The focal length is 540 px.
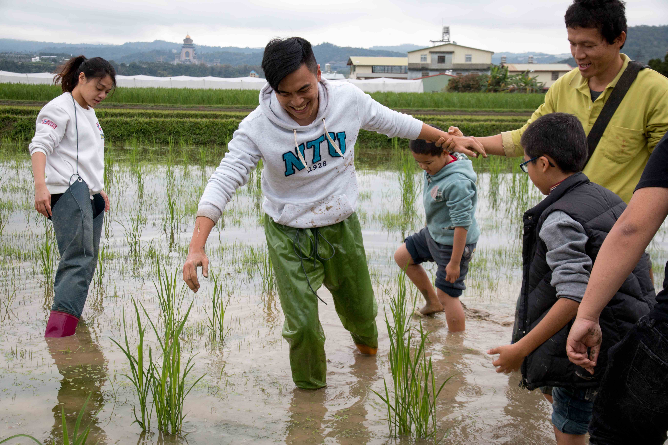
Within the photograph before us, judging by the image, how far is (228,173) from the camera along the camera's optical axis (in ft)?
7.43

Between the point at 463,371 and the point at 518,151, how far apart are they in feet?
3.90

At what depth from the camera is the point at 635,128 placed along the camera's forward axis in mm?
2293

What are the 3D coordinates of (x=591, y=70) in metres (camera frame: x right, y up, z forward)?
(1.11, 0.65, 2.34)

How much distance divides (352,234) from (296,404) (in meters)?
0.84

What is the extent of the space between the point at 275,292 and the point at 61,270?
4.74 ft

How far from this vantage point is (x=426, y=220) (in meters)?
3.24

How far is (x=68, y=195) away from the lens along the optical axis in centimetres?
306

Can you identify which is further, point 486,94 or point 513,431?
point 486,94

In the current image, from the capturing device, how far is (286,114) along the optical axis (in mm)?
2346

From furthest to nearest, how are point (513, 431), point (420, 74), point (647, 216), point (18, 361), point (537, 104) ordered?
1. point (420, 74)
2. point (537, 104)
3. point (18, 361)
4. point (513, 431)
5. point (647, 216)

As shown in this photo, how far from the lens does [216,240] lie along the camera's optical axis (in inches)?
208

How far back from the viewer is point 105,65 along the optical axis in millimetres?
3176

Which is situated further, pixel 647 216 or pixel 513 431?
pixel 513 431

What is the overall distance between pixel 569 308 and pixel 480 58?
225 feet

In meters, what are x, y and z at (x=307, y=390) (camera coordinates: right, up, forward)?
(-0.13, -0.81, 2.63)

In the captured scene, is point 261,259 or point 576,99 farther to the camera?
point 261,259

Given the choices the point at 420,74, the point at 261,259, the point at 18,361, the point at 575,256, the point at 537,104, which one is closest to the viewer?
the point at 575,256

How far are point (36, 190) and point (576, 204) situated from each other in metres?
2.65

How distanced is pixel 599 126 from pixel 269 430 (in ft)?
6.31

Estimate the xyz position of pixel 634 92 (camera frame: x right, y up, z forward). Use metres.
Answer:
(1.27, 0.55, 2.29)

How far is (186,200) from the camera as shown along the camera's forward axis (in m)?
6.46

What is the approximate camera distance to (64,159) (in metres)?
3.08
